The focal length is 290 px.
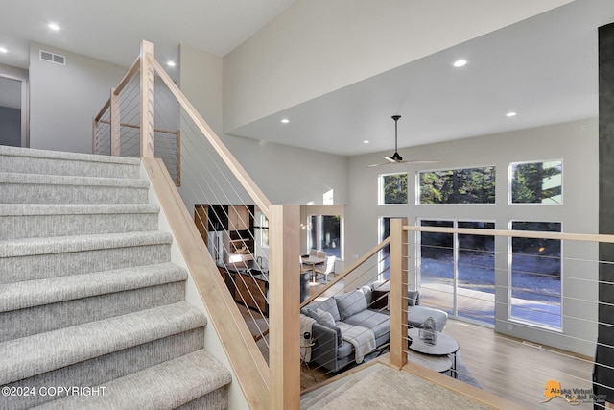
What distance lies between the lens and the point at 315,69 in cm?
358

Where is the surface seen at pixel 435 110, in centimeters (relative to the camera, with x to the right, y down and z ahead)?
(186, -137, 421)

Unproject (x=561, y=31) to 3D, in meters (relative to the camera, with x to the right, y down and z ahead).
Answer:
(1.96, -1.33, 2.23)

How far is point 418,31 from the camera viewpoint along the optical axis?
8.52ft

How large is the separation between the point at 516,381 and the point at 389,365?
12.2 feet

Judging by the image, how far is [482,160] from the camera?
5996 millimetres

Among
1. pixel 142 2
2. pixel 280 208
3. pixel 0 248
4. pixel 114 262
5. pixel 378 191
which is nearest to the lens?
pixel 280 208

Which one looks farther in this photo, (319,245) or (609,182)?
(319,245)

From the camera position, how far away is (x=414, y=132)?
18.5 ft

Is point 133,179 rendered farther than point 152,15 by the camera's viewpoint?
No

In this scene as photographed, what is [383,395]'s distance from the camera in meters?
1.67

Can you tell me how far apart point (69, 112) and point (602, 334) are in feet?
24.7

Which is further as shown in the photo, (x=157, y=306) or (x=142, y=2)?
(x=142, y=2)

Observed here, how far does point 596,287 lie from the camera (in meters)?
4.67

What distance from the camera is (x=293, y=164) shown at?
6539 millimetres

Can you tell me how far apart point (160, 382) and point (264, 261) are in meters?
6.67

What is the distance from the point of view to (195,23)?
14.2ft

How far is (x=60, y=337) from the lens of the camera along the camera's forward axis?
1194 millimetres

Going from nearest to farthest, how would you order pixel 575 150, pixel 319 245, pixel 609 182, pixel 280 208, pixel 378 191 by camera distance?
pixel 280 208 → pixel 609 182 → pixel 575 150 → pixel 378 191 → pixel 319 245

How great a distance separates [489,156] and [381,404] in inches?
230

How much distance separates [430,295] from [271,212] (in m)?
7.02

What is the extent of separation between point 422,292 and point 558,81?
5216 millimetres

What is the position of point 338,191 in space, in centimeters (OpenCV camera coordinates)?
(86, -37, 802)
